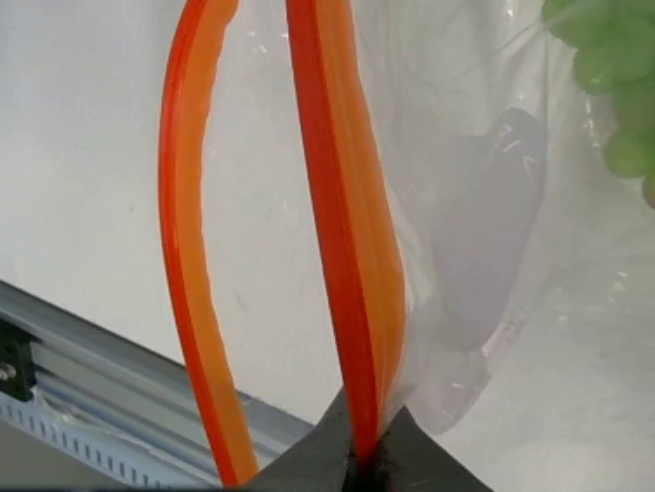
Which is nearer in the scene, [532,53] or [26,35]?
[532,53]

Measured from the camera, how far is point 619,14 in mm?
243

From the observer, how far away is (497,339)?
13.09 inches

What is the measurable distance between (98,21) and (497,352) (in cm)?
25.8

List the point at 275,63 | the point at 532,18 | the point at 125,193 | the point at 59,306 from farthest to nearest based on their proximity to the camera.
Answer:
the point at 59,306 → the point at 125,193 → the point at 275,63 → the point at 532,18

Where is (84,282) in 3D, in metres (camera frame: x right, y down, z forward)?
(-0.154, 0.023, 0.433)

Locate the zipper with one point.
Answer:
(339, 146)

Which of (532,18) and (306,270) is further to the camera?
(306,270)

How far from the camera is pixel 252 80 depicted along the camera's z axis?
1.077 feet

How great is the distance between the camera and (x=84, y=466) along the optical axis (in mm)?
529

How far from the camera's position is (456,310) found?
0.335 m

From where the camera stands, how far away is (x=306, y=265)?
0.369m

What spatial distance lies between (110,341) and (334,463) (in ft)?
1.255

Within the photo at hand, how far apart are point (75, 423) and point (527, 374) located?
339 millimetres

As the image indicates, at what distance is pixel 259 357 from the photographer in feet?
1.368

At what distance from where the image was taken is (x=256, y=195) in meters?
0.361

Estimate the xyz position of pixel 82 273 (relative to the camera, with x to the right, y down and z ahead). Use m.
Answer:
(-0.154, 0.017, 0.430)

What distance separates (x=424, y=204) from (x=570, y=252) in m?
0.070
